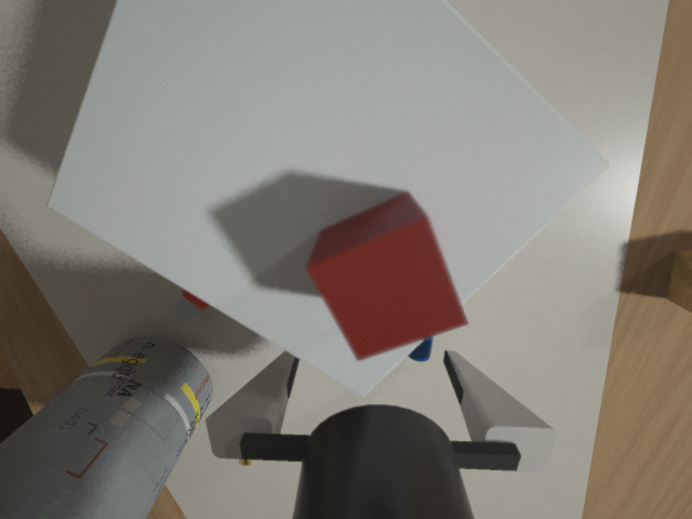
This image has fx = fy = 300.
- Find the distance between the surface at (270,358) and the camera.
[1] 20 centimetres
[2] 40 centimetres
[3] 28 centimetres
- [1]
- what depth is the box at (307,148) at
[1] 11 centimetres
[2] 7 centimetres
- [2]
- How far away from the viewer does the surface at (32,281) sit?
[1] 19 centimetres
[2] 45 centimetres
[3] 29 centimetres
- [1]
